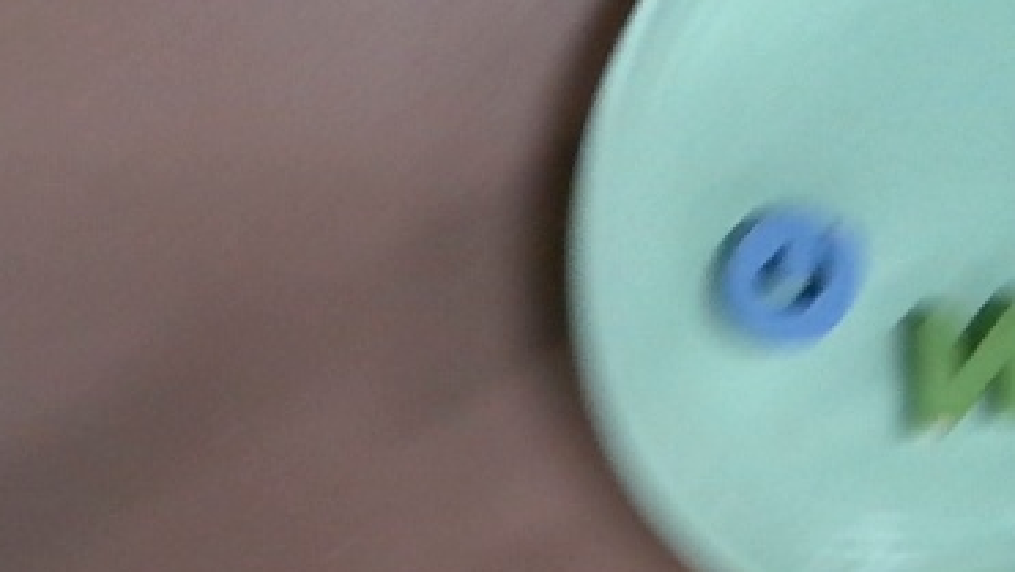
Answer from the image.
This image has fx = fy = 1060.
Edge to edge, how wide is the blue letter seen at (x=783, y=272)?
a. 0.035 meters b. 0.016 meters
a

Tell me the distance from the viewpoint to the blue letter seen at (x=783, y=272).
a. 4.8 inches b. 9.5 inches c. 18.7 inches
b

